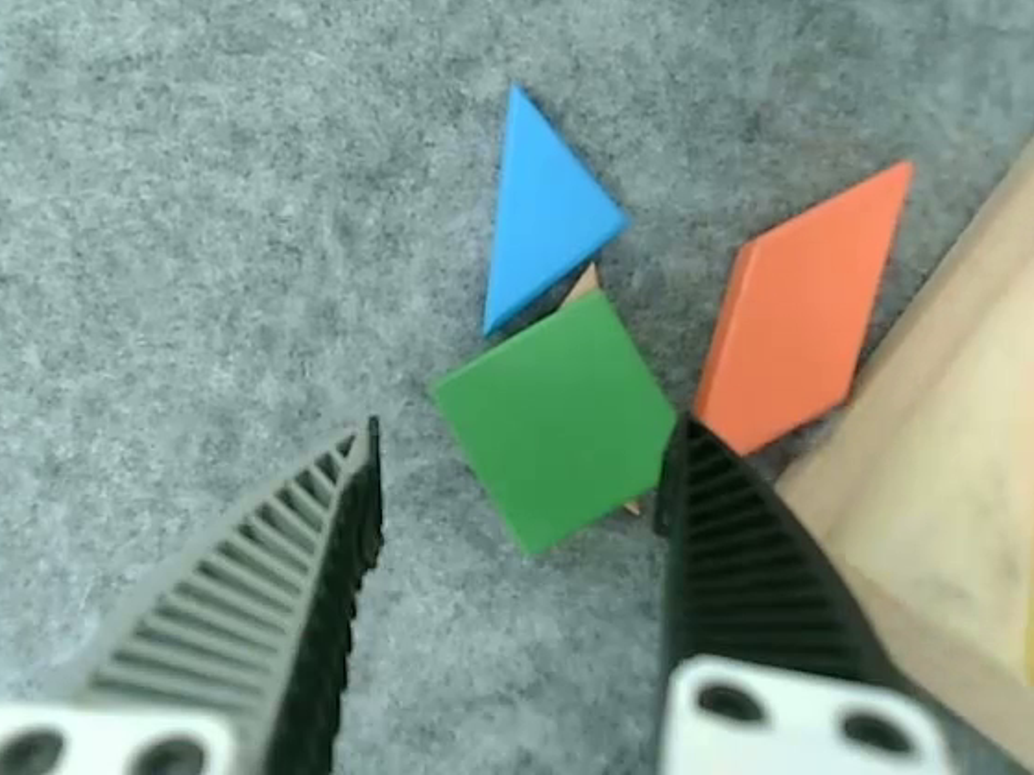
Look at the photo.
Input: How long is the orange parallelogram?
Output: ~4.4 cm
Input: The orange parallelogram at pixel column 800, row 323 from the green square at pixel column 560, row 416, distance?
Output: ~4.5 cm
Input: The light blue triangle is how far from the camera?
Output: ~14.0 cm
